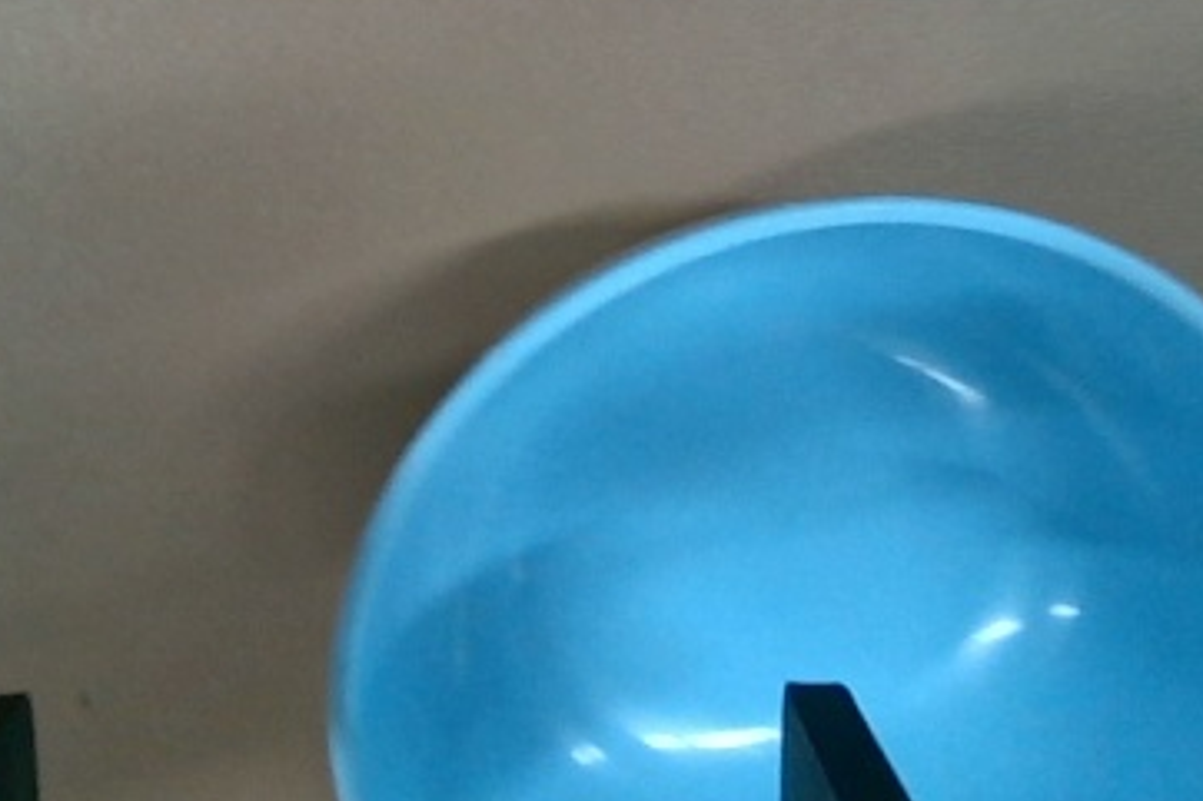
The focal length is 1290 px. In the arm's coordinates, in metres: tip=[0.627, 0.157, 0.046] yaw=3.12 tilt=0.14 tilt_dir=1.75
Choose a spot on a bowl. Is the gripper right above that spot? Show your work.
Bowl: pixel (932, 457)
Going straight down, the gripper lands at: (417, 669)
Gap right in the picture ≈ 0.082 m
Gap up in the picture ≈ 0.015 m
Picture right, in the arm's axes = (cos(yaw), sin(yaw)) = (cos(3.12), sin(3.12)) = (-1.000, 0.022)
Picture up, in the arm's axes = (-sin(yaw), cos(yaw)) = (-0.022, -1.000)
Move = gap right · picture right + gap up · picture up = 0.082 · (-1.000, 0.022) + 0.015 · (-0.022, -1.000) = (-0.082, -0.013) m
New position = tip + move = (0.627, 0.157) + (-0.082, -0.013) = (0.545, 0.144) m
Length of the move = √((-0.082)² + (-0.013)²) = 0.083 m
Lined up (within 0.02 m)? 0.083 ≥ 0.02, so no
